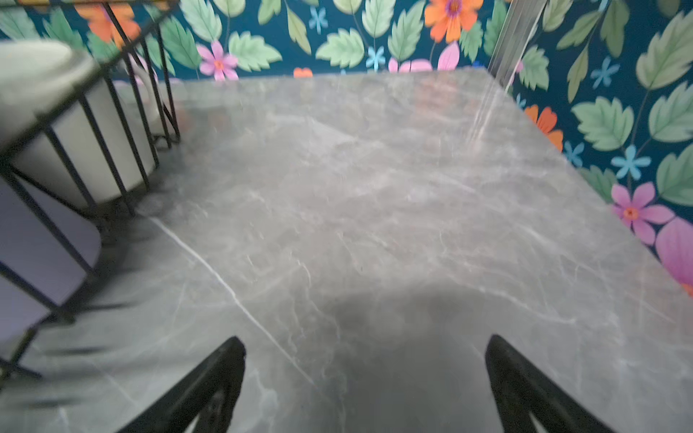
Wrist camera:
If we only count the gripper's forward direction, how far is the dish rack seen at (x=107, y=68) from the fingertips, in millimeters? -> 89
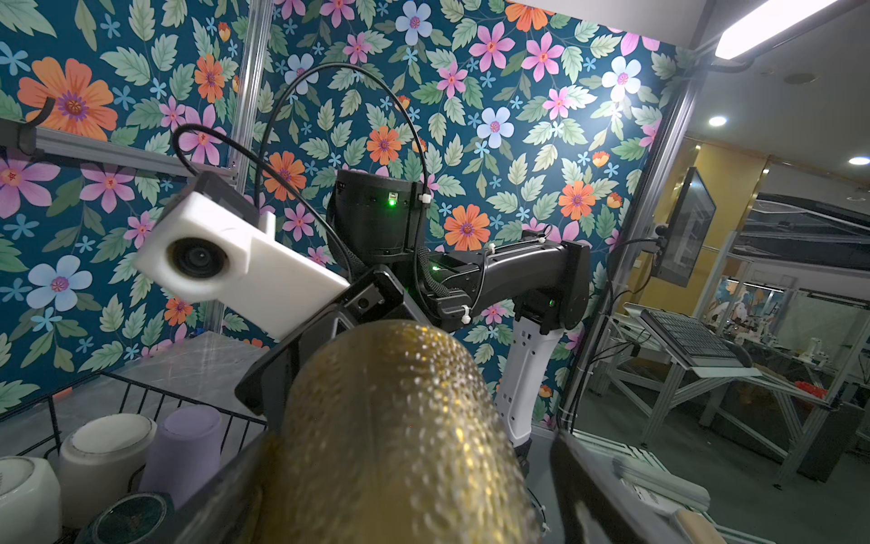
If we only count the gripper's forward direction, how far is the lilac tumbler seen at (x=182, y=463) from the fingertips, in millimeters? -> 143
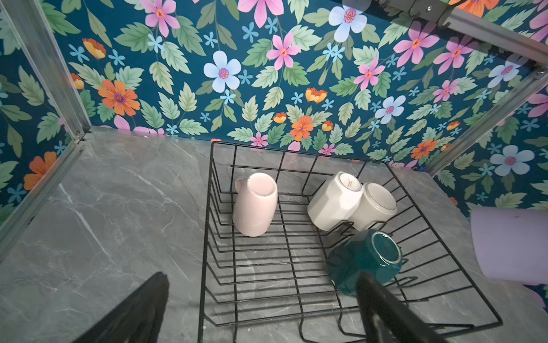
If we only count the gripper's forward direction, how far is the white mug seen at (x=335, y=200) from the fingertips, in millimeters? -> 247
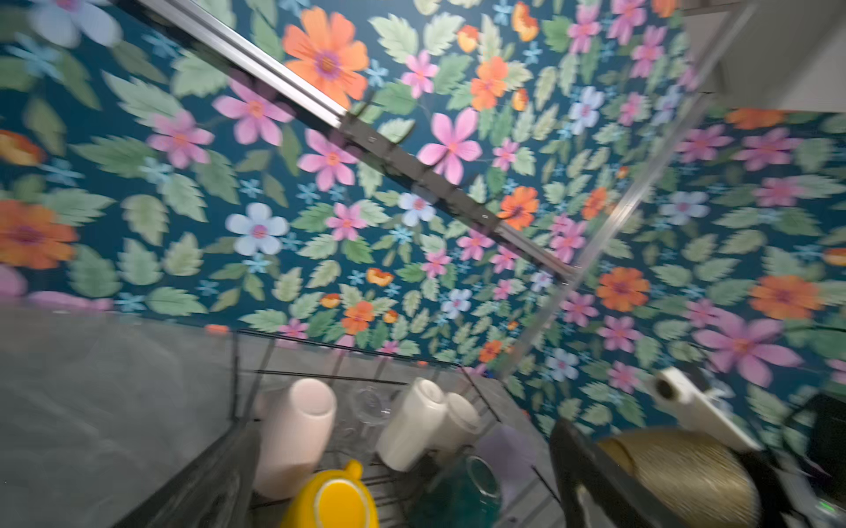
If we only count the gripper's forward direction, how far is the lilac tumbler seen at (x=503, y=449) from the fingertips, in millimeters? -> 199
